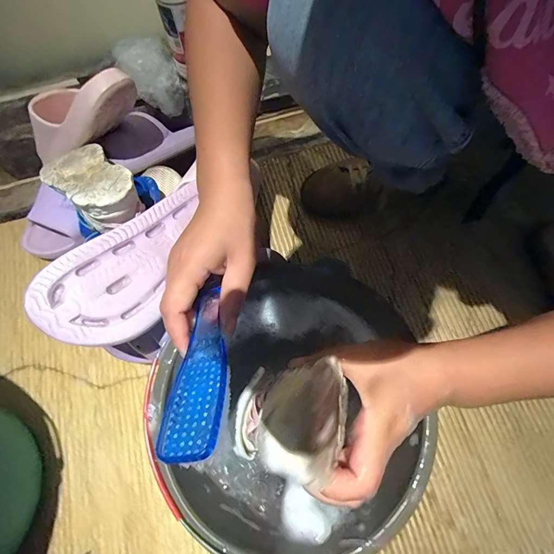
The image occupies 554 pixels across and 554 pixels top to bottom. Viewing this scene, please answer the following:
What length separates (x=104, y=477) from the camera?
0.45m

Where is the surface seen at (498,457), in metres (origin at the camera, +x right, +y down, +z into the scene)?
(0.305, 0.248, 0.437)

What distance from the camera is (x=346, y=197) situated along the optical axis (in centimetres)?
53.2

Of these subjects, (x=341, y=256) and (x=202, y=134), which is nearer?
(x=202, y=134)

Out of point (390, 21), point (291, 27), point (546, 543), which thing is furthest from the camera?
point (546, 543)

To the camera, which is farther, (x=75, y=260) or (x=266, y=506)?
(x=266, y=506)

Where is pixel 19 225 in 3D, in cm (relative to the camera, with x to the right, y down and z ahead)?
(-46.0, -9.2, 56.6)

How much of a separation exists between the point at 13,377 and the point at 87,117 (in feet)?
1.34

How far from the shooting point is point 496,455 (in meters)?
0.44

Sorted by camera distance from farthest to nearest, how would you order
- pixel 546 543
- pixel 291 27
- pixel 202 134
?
1. pixel 546 543
2. pixel 202 134
3. pixel 291 27

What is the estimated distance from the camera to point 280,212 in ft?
1.89

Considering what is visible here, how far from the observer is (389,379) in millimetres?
242

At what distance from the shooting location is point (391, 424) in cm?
22.3

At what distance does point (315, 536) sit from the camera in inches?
11.60

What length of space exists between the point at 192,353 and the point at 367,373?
139 mm

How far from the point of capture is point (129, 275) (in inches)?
12.59

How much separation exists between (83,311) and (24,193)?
0.49 m

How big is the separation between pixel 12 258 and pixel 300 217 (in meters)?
0.51

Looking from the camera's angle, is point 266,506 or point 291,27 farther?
point 266,506

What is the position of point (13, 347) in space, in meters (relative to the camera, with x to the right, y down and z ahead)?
(-0.424, 0.114, 0.511)

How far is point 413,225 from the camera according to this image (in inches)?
20.50

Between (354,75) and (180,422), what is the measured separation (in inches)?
10.01

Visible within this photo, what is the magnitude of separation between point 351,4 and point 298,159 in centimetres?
44.7
